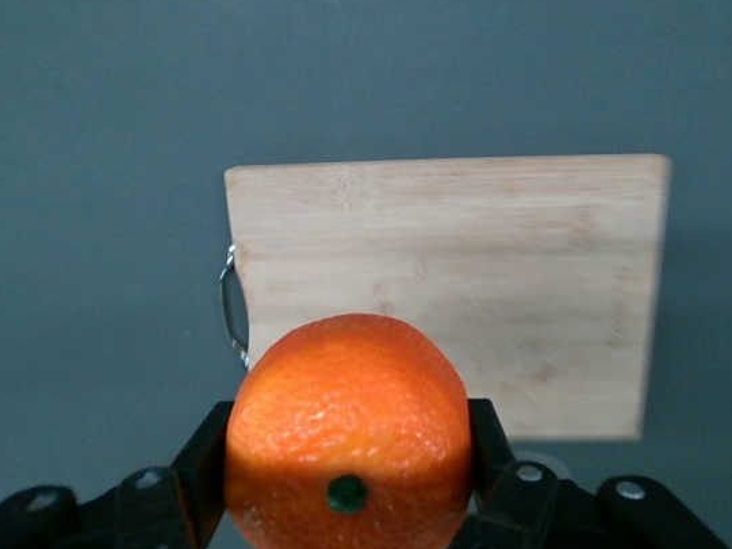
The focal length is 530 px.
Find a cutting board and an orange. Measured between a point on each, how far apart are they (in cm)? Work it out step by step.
Cutting board: at (521, 260), depth: about 40.3 cm
Orange: at (349, 440), depth: about 11.5 cm
Offset across the image: about 11.5 cm
Depth offset = 40.3 - 11.5 = 28.8 cm
Straight-line distance = sqrt(offset across the image^2 + depth offset^2) = sqrt(11.5^2 + 28.8^2) = 31.0 cm
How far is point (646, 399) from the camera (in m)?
0.441
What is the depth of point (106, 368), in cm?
46.6
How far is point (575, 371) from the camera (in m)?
0.427
